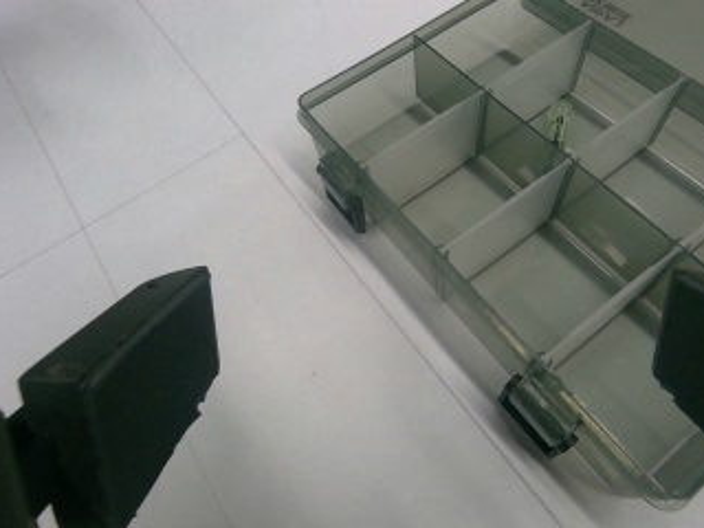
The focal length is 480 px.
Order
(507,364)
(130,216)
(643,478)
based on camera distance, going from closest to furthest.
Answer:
(643,478) → (507,364) → (130,216)

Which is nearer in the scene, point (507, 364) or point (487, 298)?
point (507, 364)

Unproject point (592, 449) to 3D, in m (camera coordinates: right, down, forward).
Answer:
(0.074, 0.057, 0.141)

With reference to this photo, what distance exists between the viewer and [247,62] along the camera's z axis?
0.285 m

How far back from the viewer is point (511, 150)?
0.201 metres

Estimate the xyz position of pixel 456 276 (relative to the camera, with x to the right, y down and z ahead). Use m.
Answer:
(0.035, 0.004, 0.157)

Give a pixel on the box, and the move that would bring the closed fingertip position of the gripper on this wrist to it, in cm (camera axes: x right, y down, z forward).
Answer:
(509,236), offset (4.5, -1.7, 7.6)

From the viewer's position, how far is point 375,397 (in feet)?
0.606

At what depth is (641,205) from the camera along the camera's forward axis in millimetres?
201

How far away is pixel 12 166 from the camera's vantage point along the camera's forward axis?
27.4cm

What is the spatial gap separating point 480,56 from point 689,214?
13.6cm

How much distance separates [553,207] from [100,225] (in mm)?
214

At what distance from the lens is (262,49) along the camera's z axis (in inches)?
11.37

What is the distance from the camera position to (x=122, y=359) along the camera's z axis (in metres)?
0.067

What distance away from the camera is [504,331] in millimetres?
146

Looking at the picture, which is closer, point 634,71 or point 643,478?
point 643,478

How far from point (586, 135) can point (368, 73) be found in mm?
109
